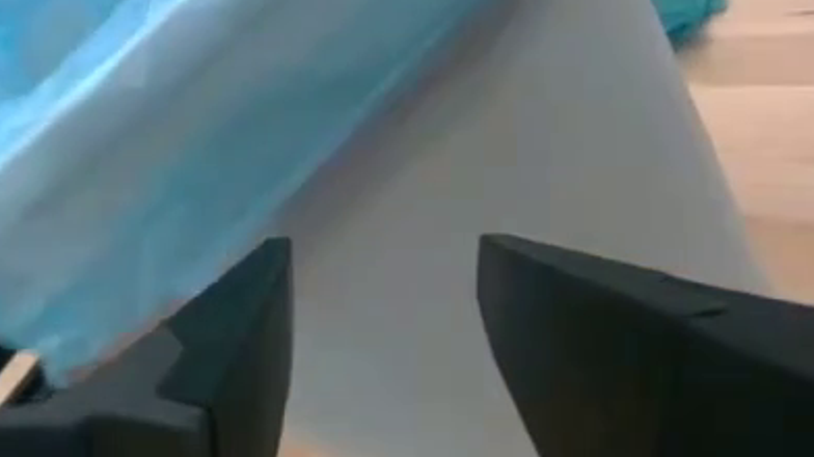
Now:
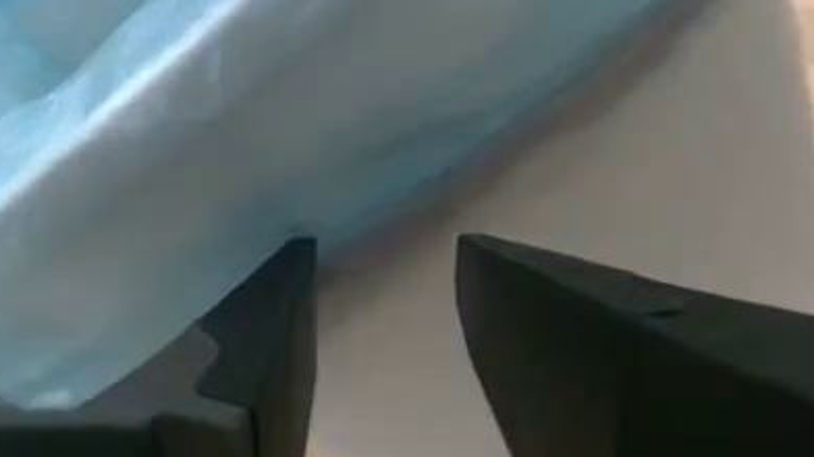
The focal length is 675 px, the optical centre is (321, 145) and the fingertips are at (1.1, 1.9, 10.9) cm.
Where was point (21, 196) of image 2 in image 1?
[15, 159]
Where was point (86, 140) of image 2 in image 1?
[64, 112]
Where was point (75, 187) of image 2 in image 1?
[56, 155]
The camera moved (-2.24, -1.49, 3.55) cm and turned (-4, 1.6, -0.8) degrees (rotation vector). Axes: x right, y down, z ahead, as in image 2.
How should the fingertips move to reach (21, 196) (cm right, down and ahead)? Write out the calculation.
In image 1: (15, 159)
Lens distortion: small
Without the rotation = (15, 159) rotated by (4, -1.6, 0.8) degrees = (-8, 107)
Parallax in y = 107 − 196 = -89 px
Pixels from centre = 107 − 145 = -38 px
Depth = (focal length × move down − pixels from centre × move ahead) ÷ parallax = (675 × (-1.49) − (-38) × 3.55) ÷ (-89) = (-1005.75 − (-134.9)) ÷ (-89) = -870.85 ÷ (-89) = 9.8 cm
Right of the camera = (x − centre x) × depth ÷ focal length = (21 − 321) × 9.8 ÷ 675 = -4.4 cm
Down from the camera = (y − centre y) × depth ÷ focal length = (196 − 145) × 9.8 ÷ 675 = 0.7 cm
From the fingertips = (right, down, depth) − fingertips = (-4.4, 0.7, 9.8) − (1.1, 1.9, 10.9) = (-5.5, -1.2, -1.1) cm
Between the fingers? no
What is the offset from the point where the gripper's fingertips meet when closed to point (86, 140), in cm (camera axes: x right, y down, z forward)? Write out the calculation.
In image 1: (64, 112)
Lens distortion: small
Without the rotation = (64, 112) rotated by (4, -1.6, 0.8) degrees = (41, 60)
Parallax in y = 60 − 140 = -80 px
Pixels from centre = 60 − 145 = -85 px
Depth = (focal length × move down − pixels from centre × move ahead) ÷ parallax = (675 × (-1.49) − (-85) × 3.55) ÷ (-80) = (-1005.75 − (-301.75)) ÷ (-80) = -704 ÷ (-80) = 8.8 cm
Right of the camera = (x − centre x) × depth ÷ focal length = (86 − 321) × 8.8 ÷ 675 = -3.1 cm
Down from the camera = (y − centre y) × depth ÷ focal length = (140 − 145) × 8.8 ÷ 675 = -0.1 cm
From the fingertips = (right, down, depth) − fingertips = (-3.1, -0.1, 8.8) − (1.1, 1.9, 10.9) = (-4.2, -2.0, -2.1) cm
Between the fingers? no
